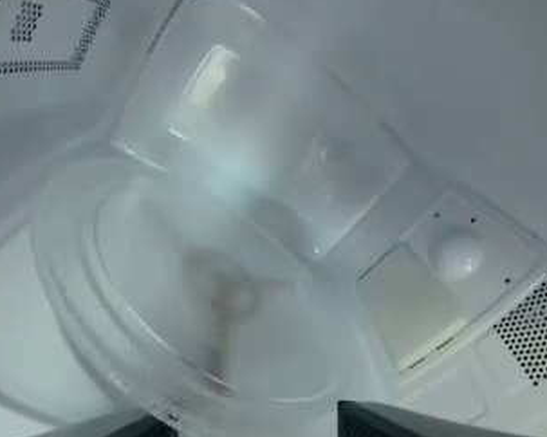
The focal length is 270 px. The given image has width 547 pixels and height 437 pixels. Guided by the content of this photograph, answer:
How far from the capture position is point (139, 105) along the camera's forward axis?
228 mm

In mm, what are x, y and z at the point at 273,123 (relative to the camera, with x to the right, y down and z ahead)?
(0, -96, 277)

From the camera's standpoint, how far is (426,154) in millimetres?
254

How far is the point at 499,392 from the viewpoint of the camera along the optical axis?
0.383 feet

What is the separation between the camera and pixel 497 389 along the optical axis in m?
0.12

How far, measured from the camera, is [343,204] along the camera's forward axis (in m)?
0.31

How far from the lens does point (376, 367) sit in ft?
0.61

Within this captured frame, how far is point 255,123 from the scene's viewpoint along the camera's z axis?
0.905 feet

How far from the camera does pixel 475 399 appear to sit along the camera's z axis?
12.4 cm

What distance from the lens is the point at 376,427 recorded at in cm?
5.9
